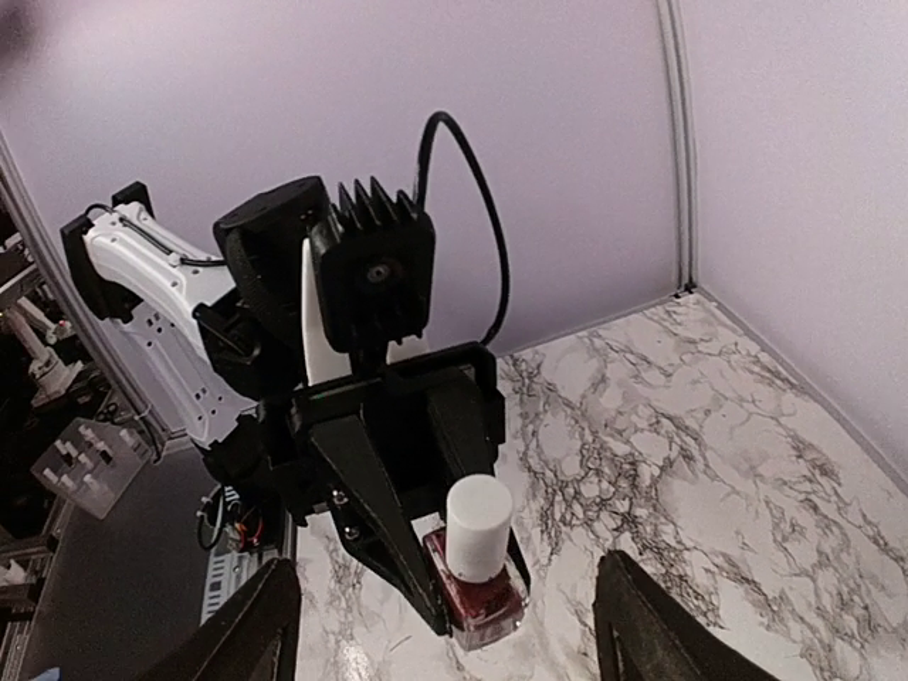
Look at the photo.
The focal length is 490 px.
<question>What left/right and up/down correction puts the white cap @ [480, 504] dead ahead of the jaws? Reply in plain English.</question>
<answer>Shift it 0.008 m right and 0.005 m up.</answer>
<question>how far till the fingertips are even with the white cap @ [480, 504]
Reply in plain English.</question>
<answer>Still 0.019 m.</answer>
